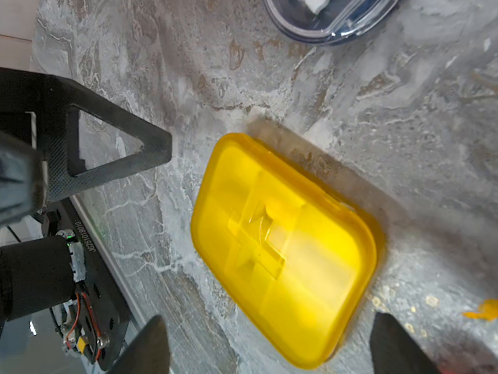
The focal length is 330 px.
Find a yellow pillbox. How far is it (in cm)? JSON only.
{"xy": [282, 249], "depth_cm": 14.9}
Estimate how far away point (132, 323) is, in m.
0.28
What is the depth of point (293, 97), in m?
0.17
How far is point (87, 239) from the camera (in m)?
0.33
